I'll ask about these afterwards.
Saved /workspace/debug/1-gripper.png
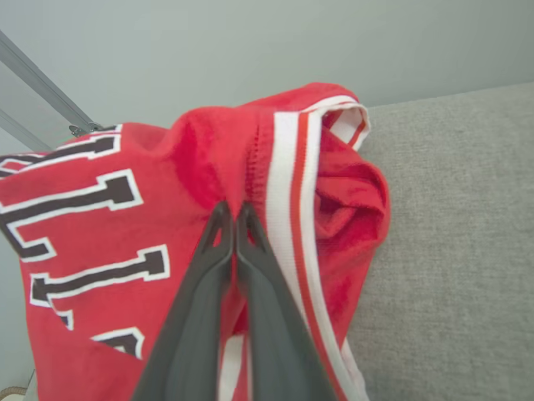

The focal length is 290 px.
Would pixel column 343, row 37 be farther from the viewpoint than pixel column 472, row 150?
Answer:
Yes.
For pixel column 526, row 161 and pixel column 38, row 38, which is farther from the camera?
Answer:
pixel column 38, row 38
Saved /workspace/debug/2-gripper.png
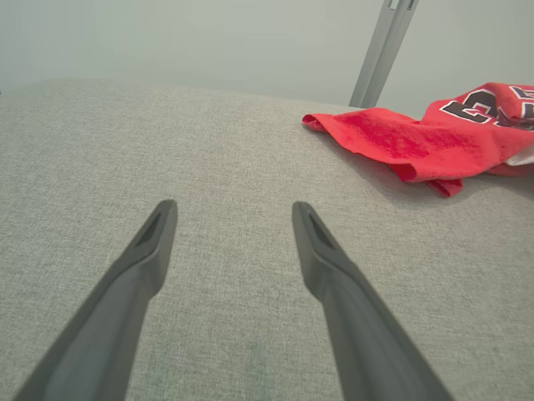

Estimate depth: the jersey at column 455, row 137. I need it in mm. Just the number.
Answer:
264
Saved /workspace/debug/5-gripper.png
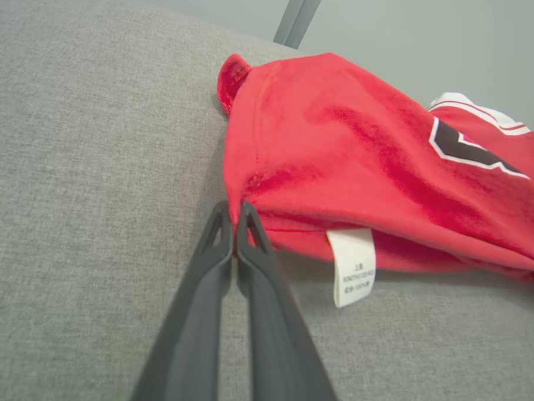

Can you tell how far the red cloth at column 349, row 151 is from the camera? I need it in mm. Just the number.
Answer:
172
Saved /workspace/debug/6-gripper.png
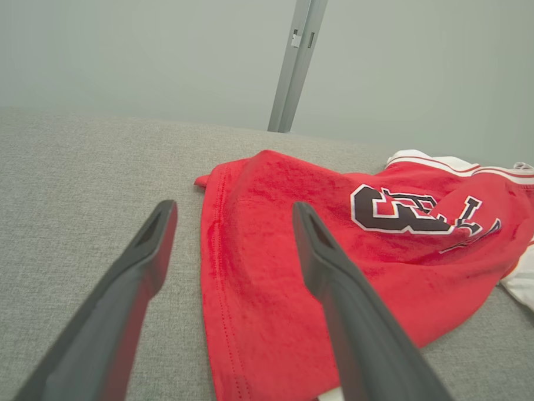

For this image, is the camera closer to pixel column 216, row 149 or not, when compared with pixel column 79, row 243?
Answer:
No.
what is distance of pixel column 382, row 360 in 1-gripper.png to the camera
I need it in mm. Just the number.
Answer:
125
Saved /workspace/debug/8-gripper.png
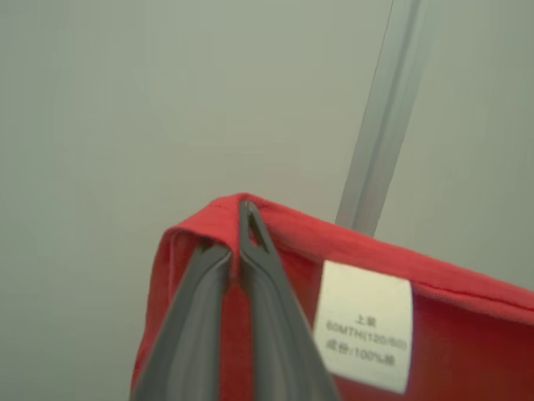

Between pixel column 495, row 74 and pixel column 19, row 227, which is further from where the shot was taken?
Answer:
pixel column 495, row 74
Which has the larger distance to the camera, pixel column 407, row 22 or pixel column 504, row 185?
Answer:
pixel column 504, row 185
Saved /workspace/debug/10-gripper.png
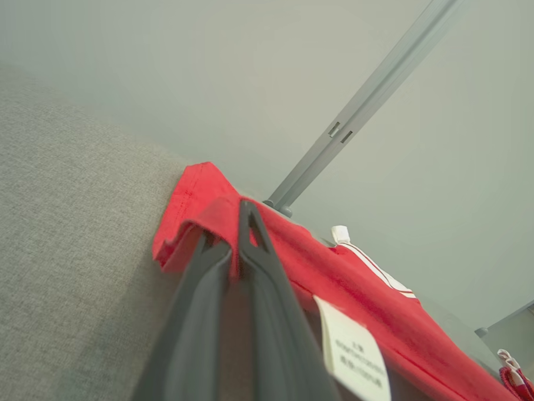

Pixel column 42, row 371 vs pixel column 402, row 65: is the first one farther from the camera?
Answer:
No.
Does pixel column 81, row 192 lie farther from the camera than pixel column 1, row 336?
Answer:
Yes.
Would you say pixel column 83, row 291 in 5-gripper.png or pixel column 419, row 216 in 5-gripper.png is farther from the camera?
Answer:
pixel column 419, row 216 in 5-gripper.png
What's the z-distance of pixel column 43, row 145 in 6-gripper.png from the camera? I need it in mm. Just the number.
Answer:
295
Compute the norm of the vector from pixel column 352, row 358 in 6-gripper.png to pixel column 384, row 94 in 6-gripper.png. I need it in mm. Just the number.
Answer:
895
